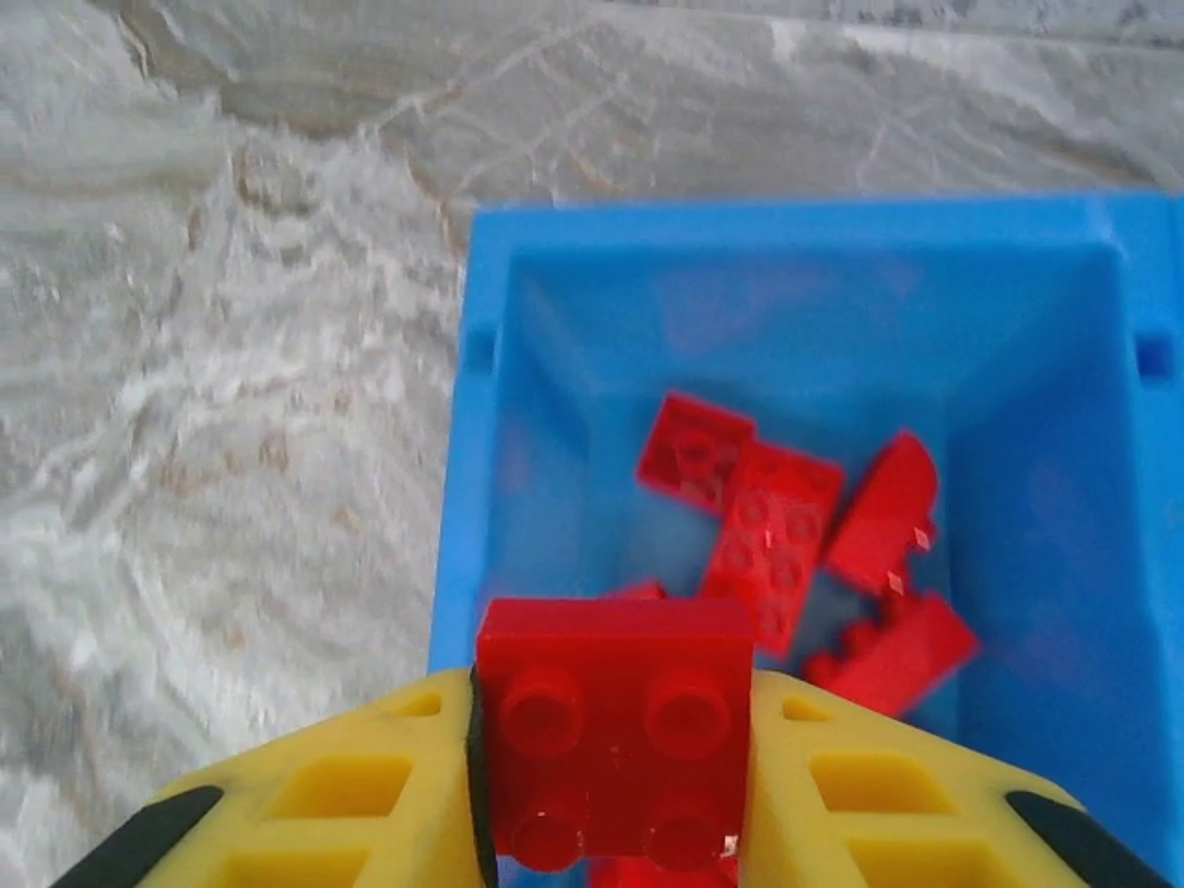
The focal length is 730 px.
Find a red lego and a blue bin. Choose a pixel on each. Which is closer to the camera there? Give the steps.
Red lego: at (696, 443), depth ≈ 24.2 cm
Blue bin: at (996, 328), depth ≈ 19.2 cm
Depths: 19.2 < 24.2
Closer: blue bin
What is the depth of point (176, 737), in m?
0.27
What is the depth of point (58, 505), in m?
0.30
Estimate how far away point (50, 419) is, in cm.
31.3
